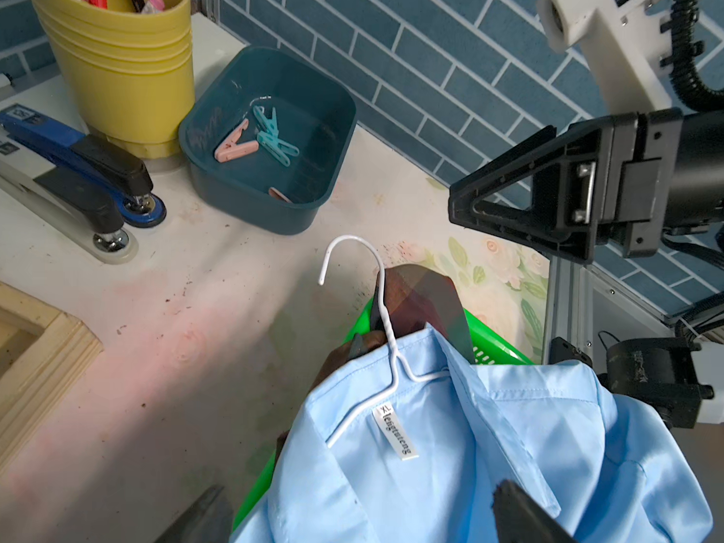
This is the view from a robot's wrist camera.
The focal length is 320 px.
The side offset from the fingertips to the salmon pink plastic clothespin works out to 16.1 centimeters to the left.
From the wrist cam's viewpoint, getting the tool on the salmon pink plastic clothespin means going up.
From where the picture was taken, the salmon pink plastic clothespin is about 40.3 centimeters away.
